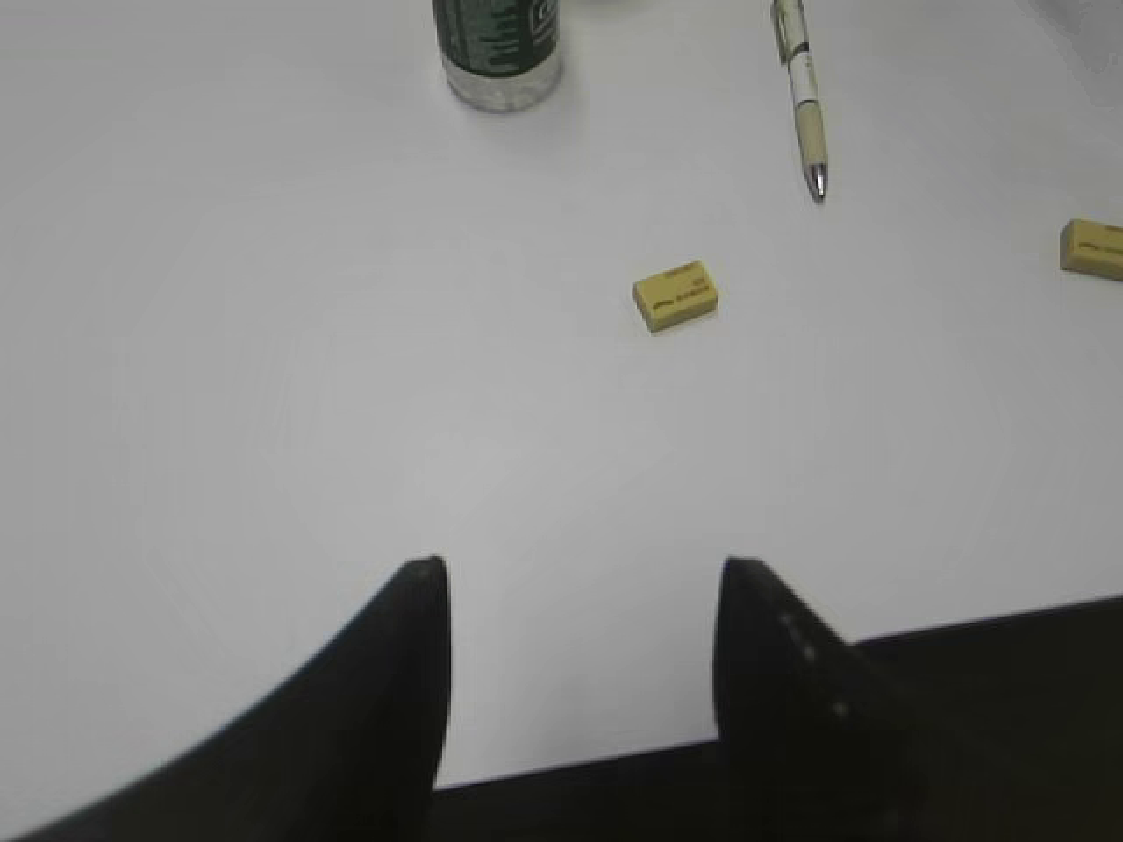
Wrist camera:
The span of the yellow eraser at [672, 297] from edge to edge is 3.3 cm.
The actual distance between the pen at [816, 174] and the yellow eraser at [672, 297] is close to 10.0 cm.
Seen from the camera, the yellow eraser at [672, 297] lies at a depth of 37.0 cm.
